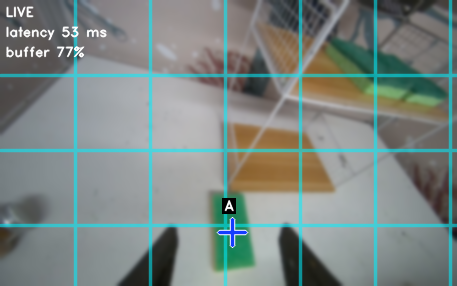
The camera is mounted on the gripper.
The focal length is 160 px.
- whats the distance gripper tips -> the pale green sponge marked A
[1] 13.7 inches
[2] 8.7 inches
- 2
